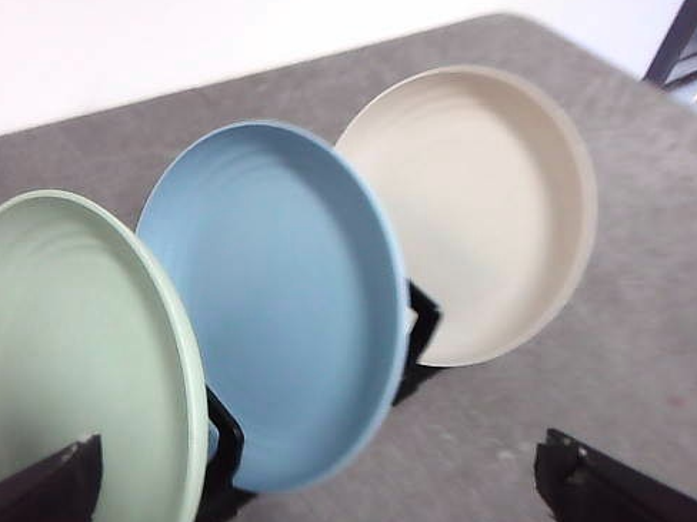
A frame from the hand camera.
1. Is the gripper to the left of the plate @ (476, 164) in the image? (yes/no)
Yes.
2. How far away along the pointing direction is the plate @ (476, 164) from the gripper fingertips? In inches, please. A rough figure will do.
14 in.
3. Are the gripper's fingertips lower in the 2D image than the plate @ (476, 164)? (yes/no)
Yes.
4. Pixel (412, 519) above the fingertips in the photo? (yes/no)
No.
